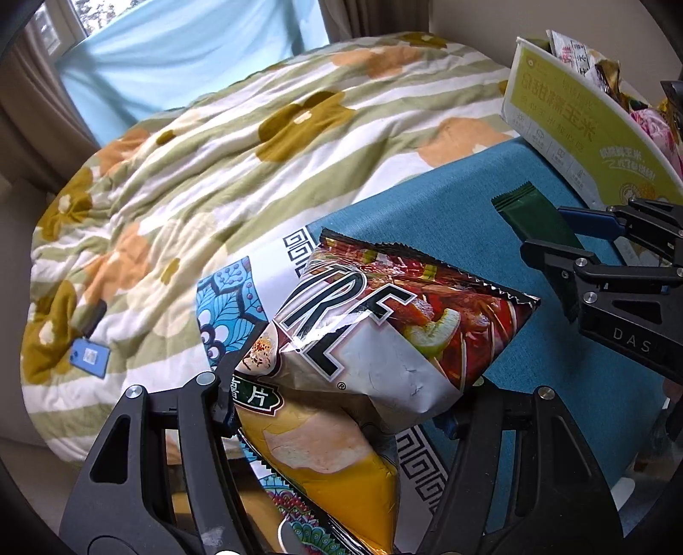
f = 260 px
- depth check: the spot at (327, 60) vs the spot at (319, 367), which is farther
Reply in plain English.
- The spot at (327, 60) sits farther back.
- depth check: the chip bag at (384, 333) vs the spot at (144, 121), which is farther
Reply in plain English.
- The spot at (144, 121) sits farther back.
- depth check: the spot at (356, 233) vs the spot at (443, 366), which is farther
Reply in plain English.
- The spot at (356, 233) sits farther back.
